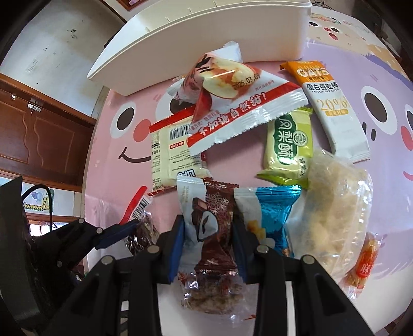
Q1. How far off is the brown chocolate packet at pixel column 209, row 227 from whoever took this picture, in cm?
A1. 10.6 centimeters or so.

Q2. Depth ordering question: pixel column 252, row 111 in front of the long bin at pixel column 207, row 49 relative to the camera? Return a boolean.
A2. true

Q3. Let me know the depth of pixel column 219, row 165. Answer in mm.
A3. Somewhere near 149 millimeters.

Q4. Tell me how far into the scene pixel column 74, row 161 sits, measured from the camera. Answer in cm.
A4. Roughly 141.5 centimeters.

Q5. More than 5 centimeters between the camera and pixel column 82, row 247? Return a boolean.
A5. true

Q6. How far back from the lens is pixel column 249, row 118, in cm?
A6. Approximately 10.7 centimeters.

